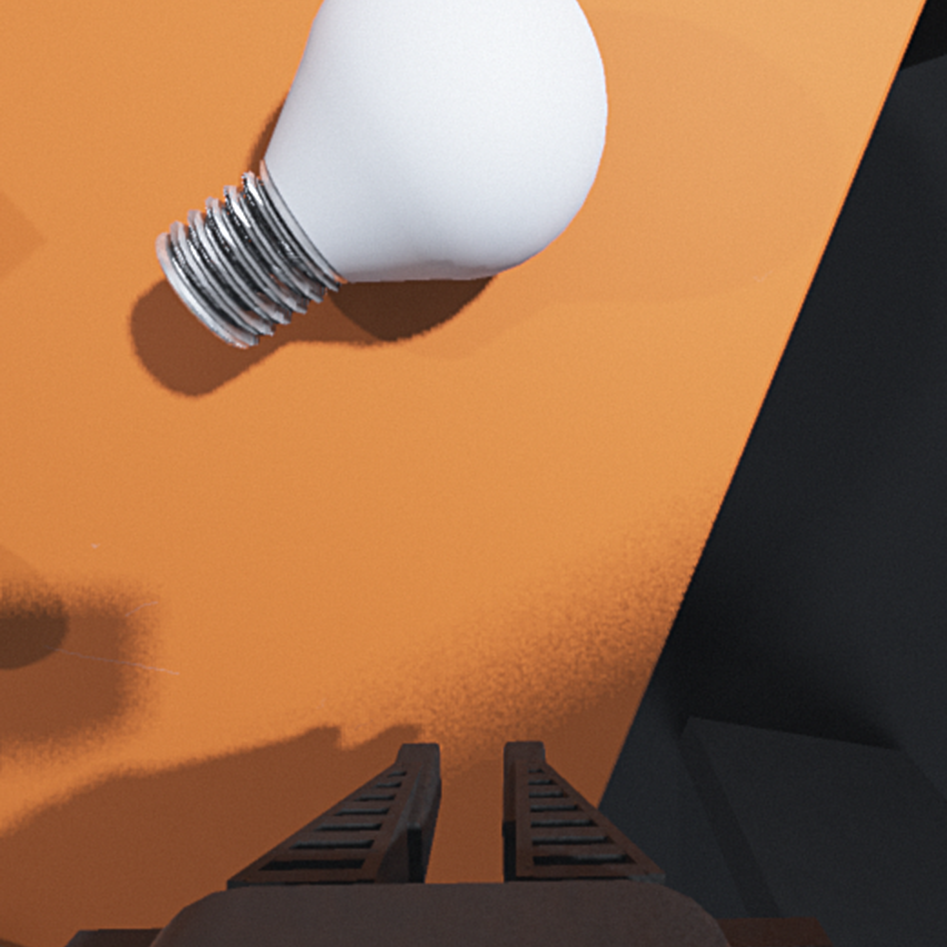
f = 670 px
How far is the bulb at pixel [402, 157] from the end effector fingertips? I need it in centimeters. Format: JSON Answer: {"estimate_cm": 12.0}
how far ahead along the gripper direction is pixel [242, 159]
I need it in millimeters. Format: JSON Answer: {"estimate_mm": 14}
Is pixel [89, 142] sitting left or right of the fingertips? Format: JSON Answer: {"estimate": "left"}
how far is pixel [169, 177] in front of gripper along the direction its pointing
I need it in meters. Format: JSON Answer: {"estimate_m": 0.014}
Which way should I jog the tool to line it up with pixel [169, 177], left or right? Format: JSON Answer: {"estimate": "left"}
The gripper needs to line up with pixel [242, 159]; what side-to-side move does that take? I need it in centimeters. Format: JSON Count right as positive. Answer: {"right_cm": -5.1}
